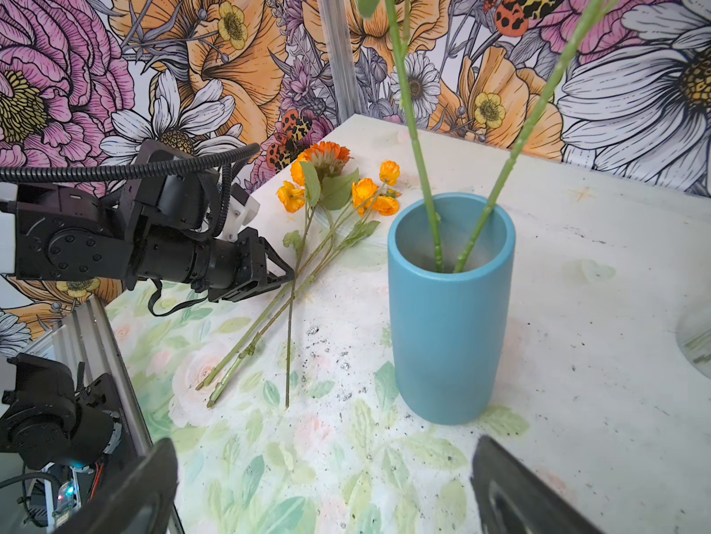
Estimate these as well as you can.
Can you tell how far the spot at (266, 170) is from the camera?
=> about 72.4 centimetres
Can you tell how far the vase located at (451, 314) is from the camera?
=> about 18.5 centimetres
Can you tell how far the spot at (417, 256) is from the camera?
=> about 22.4 centimetres
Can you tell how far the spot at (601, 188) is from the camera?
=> about 48.1 centimetres
